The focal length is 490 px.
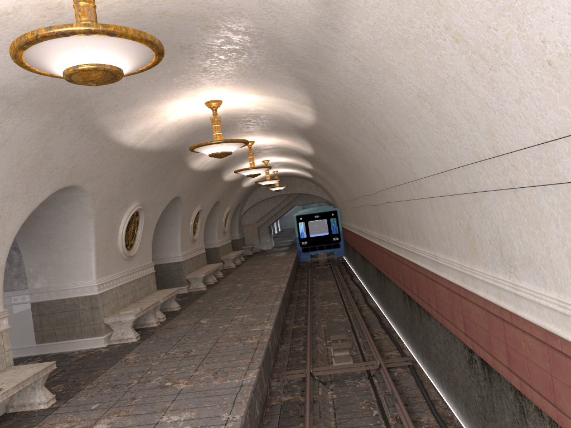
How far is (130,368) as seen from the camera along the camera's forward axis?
290 inches

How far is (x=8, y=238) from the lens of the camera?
6415 mm

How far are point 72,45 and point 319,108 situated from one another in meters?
4.71

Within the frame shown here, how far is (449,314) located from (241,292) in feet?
27.6

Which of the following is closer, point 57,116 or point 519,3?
point 519,3

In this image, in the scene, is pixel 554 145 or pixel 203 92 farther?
pixel 203 92

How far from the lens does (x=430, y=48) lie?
126 inches

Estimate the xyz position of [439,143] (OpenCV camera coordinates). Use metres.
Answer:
(1.37, -0.63, 4.40)

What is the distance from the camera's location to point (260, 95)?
7876mm

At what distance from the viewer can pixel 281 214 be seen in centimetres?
2998

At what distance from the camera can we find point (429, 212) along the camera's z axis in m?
5.97

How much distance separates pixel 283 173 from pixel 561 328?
2144 centimetres

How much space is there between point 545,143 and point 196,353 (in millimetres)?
6314

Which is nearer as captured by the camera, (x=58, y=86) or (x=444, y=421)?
(x=58, y=86)

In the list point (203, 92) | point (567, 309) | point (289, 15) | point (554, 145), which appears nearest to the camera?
point (554, 145)

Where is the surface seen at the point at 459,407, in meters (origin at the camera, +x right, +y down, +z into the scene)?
(2.29, 2.54, 6.49)

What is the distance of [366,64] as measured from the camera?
4401mm

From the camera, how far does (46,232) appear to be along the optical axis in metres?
8.93

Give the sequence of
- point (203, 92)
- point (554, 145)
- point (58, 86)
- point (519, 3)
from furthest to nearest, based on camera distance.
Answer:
point (203, 92) → point (58, 86) → point (554, 145) → point (519, 3)

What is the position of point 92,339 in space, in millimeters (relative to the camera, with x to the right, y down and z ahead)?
(-3546, 2315, 9102)

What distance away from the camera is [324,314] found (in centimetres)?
1482

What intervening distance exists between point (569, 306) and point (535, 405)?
1.46 metres

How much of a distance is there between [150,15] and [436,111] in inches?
110
